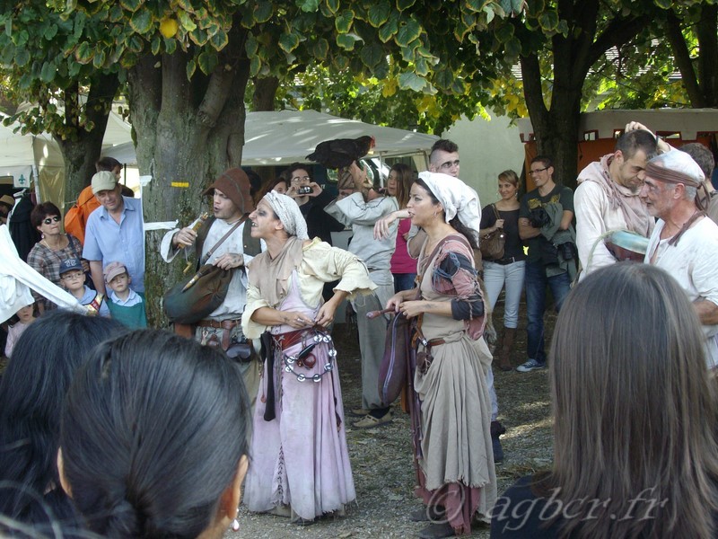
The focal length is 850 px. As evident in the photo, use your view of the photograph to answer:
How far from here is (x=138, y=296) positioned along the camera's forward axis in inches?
259

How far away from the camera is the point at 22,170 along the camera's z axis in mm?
10875

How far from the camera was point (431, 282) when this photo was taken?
442cm

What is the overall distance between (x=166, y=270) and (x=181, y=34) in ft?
5.76

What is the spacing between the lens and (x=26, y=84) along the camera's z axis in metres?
6.09

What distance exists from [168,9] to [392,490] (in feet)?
10.7

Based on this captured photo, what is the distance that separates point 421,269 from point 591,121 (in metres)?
6.67

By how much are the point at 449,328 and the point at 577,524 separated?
267 centimetres

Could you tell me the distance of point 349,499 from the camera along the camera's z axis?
4.82 metres

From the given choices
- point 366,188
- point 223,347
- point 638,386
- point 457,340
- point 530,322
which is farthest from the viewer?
point 530,322

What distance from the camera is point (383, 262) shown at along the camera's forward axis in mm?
6809

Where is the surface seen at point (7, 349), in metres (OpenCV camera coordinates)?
(-2.74, 0.63, 6.61)

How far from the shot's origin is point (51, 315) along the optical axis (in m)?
2.31

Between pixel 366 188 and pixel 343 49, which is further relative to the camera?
pixel 366 188

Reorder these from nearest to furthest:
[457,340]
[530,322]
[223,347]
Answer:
[457,340]
[223,347]
[530,322]

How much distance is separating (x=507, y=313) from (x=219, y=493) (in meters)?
7.01

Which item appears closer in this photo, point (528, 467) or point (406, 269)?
point (528, 467)

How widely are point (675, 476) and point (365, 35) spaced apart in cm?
419

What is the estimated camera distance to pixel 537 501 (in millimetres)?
1803

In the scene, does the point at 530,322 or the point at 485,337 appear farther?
the point at 530,322

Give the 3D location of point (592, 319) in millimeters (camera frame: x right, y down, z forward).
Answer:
(479, 102, 1737)

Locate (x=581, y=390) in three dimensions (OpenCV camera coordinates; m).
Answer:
(0.45, 0.25, 1.73)

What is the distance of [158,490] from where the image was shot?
1398mm
